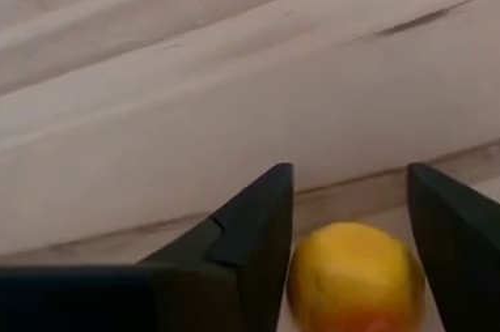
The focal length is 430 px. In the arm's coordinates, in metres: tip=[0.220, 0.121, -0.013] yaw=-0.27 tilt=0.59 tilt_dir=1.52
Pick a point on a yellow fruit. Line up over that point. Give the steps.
Yellow fruit: pixel (355, 281)
Where the gripper would land: (353, 186)
Gap right in the image ≈ 0.001 m
Gap up in the image ≈ -0.020 m
Image right, in the arm's axes = (cos(yaw), sin(yaw)) = (cos(-0.27), sin(-0.27)) = (0.964, -0.267)
Image up, in the arm's axes = (-sin(yaw), cos(yaw)) = (0.267, 0.964)
Move = gap right × image right + gap up × image up = 0.001 × (0.964, -0.267) + (-0.020) × (0.267, 0.964) = (-0.004, -0.020) m
Target = tip + move = (0.220, 0.121) + (-0.004, -0.020) = (0.216, 0.101) m
Length of the move = √((-0.004)² + (-0.020)²) = 0.02040 m
Lined up before moving (within 0.02 m)? 0.02040 ≥ 0.02, so no
